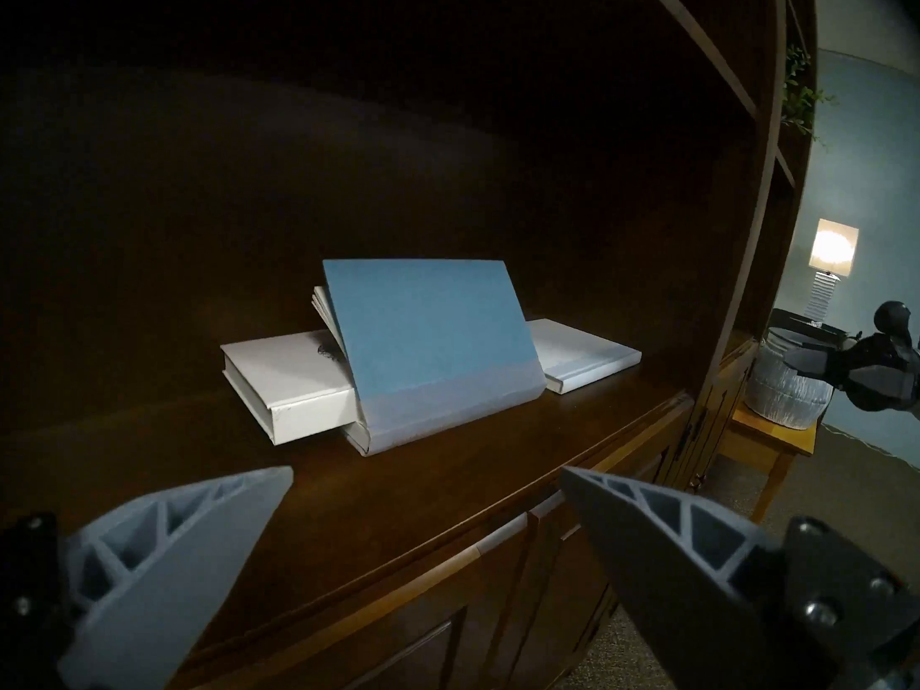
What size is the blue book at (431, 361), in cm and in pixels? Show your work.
Real size ≈ 17.3 cm
Edges: (400, 259), (452, 426)
Size in the image = √((452 - 400)² + (426 - 259)²) = 175 px
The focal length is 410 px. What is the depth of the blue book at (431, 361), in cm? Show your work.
Distance = focal length × real size / size in the image = 410 × 17.3 / 175 = 40.5 cm
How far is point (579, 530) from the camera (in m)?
0.416
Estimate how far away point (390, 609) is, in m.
0.234
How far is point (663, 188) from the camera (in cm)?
56.6
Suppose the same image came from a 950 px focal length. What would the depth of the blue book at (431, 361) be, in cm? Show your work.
Distance = focal length × real size / size in the image = 950 × 17.3 / 175 = 93.9 cm
